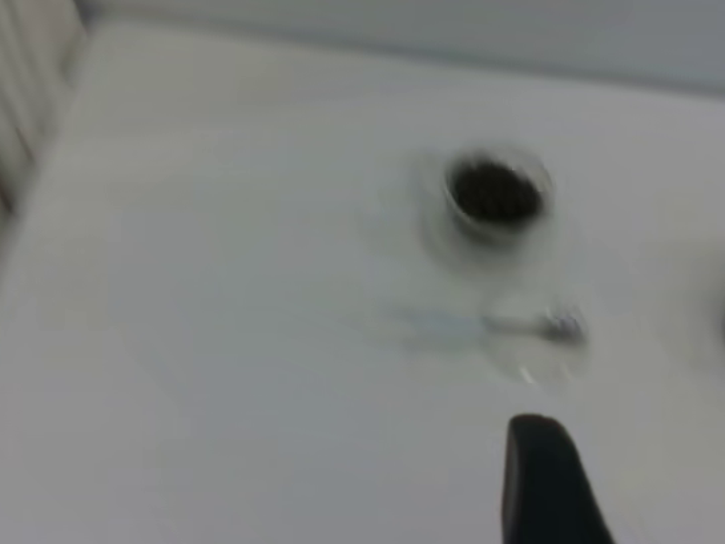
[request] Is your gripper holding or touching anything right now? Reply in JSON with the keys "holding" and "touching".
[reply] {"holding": null, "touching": null}
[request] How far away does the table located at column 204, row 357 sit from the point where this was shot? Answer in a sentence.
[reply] The camera is 62.6 cm from the table located at column 204, row 357.
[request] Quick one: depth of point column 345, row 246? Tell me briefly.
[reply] 68.5 cm, roughly.
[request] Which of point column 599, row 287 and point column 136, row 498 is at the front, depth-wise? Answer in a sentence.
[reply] Point column 136, row 498 is in front.
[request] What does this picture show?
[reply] A blurry view of a white surface with a small clear cup of something dark, a utensil with a pale blue handle resting near a clear round item, and a dark gripper finger at the bottom edge.
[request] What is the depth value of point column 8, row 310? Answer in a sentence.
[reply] It's roughly 63.7 cm from the lens.
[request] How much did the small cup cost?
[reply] I can't tell its price from the photo.
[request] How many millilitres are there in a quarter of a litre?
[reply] 250 millilitres
